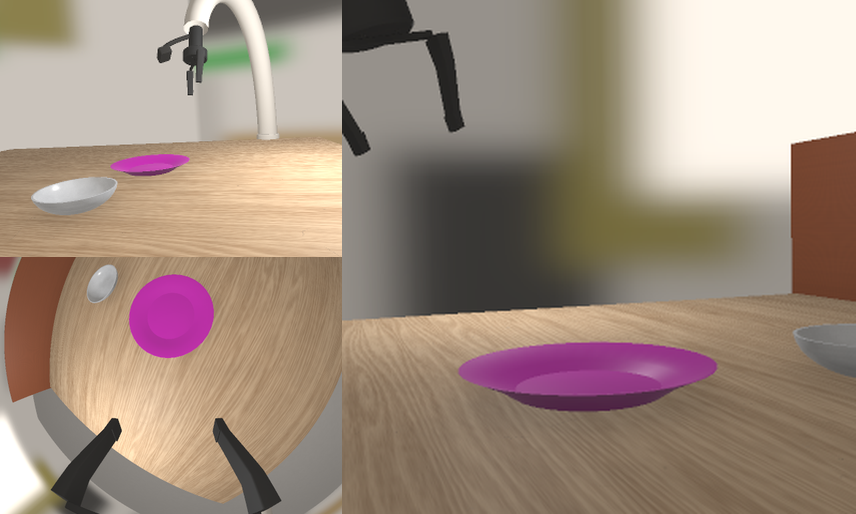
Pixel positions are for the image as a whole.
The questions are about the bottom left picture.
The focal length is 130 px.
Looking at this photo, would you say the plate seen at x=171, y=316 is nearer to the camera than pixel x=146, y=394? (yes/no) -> Yes
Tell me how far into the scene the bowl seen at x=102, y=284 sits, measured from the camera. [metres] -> 0.310m
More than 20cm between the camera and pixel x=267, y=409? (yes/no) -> Yes
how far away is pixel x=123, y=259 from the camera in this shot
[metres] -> 0.271m
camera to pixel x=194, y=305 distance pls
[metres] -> 0.258m
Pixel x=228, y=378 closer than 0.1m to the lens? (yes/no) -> No
